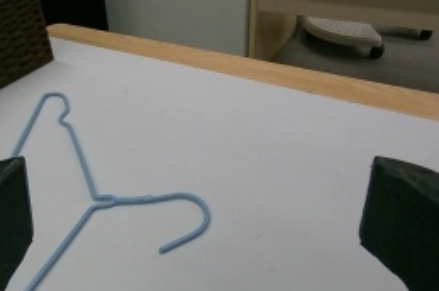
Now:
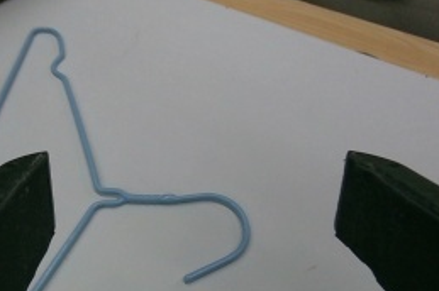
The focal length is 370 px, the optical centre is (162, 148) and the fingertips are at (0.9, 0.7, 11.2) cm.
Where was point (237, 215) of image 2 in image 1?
[200, 206]
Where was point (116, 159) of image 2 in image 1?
[109, 175]
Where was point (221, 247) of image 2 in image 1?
[187, 227]
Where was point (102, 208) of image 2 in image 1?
[98, 210]
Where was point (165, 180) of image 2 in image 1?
[146, 187]
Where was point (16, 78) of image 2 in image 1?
[31, 129]
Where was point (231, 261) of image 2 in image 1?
[196, 236]
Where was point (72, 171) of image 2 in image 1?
[74, 188]
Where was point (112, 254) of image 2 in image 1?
[105, 240]
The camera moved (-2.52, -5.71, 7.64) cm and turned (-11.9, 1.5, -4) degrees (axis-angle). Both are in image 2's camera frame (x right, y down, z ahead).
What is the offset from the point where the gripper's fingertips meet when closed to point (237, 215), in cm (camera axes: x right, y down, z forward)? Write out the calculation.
Match in image 1: (200, 206)
Lens distortion: small
Without the rotation = (200, 206) rotated by (11.9, -1.5, 4) degrees = (188, 131)
Shift in y = 131 - 215 = -84 px
Pixels from centre = 131 - 148 = -17 px
Depth = (focal length * move down - pixels from centre * move ahead) / shift = (370 * (-5.71) - (-17) * 7.64) / (-84) = (-2112.7 - (-129.88)) / (-84) = -1982.82 / (-84) = 23.6 cm
Right of the camera = (x - centre x) * depth / focal length = (237 - 162) * 23.6 / 370 = 4.8 cm
Down from the camera = (y - centre y) * depth / focal length = (215 - 148) * 23.6 / 370 = 4.3 cm
Offset = (right, down, depth) - fingertips = (4.8, 4.3, 23.6) - (0.9, 0.7, 11.2) = (3.9, 3.6, 12.4) cm
Between the fingers? no
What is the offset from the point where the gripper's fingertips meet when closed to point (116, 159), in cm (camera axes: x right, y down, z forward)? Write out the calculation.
Match in image 1: (109, 175)
Lens distortion: small
Without the rotation = (109, 175) rotated by (11.9, -1.5, 4) degrees = (100, 94)
Shift in y = 94 - 159 = -65 px
Pixels from centre = 94 - 148 = -54 px
Depth = (focal length * move down - pixels from centre * move ahead) / shift = (370 * (-5.71) - (-54) * 7.64) / (-65) = (-2112.7 - (-412.56)) / (-65) = -1700.14 / (-65) = 26.2 cm
Right of the camera = (x - centre x) * depth / focal length = (116 - 162) * 26.2 / 370 = -3.3 cm
Down from the camera = (y - centre y) * depth / focal length = (159 - 148) * 26.2 / 370 = 0.8 cm
Offset = (right, down, depth) - fingertips = (-3.3, 0.8, 26.2) - (0.9, 0.7, 11.2) = (-4.2, 0.1, 15.0) cm
Between the fingers? no
